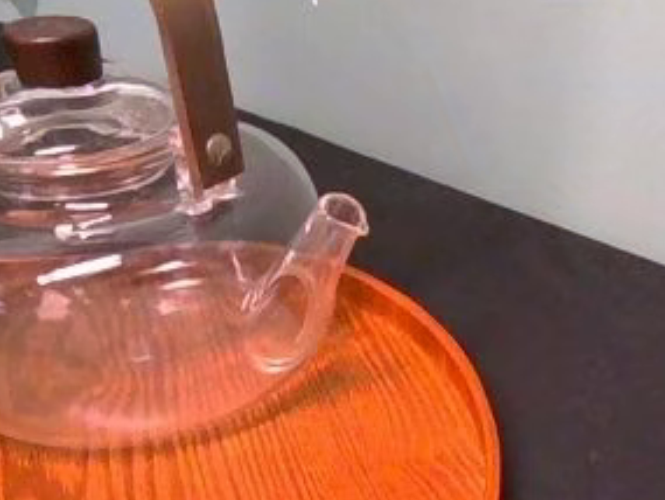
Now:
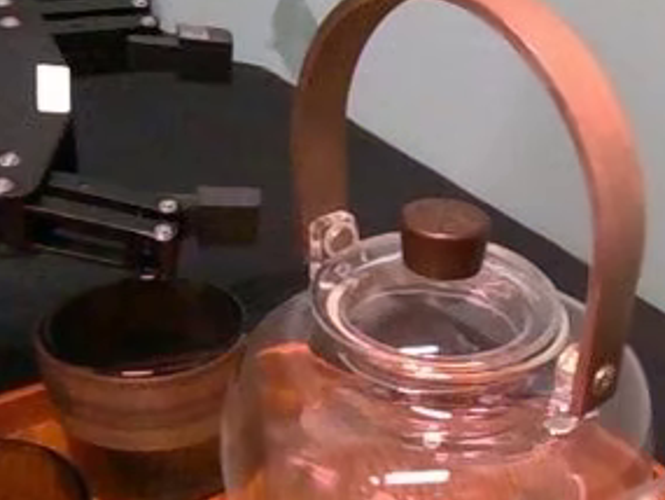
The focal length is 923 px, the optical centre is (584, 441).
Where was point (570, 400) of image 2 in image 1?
[189, 172]
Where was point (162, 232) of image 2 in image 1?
out of view
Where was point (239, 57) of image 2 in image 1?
out of view
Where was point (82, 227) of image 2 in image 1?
out of view
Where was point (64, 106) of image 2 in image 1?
out of view
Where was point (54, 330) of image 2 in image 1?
out of view
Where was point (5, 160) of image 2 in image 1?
out of view
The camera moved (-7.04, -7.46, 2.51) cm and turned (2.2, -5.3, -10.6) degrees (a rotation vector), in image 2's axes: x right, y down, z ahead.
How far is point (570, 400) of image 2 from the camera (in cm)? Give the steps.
In image 1: (189, 172)
Lens distortion: small
Without the rotation = (189, 172) rotated by (-2.2, 5.3, 10.6) degrees = (340, 160)
Shift in y = 160 - 400 = -240 px
Pixels from centre = 160 - 441 = -281 px
Depth = (focal length * move down - pixels from centre * move ahead) / shift = (923 * (-7.46) - (-281) * 2.51) / (-240) = (-6885.58 - (-705.31)) / (-240) = -6180.27 / (-240) = 25.8 cm
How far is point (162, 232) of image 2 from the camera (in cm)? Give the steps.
In image 1: out of view, so can't triangulate
Depth: about 26.4 cm
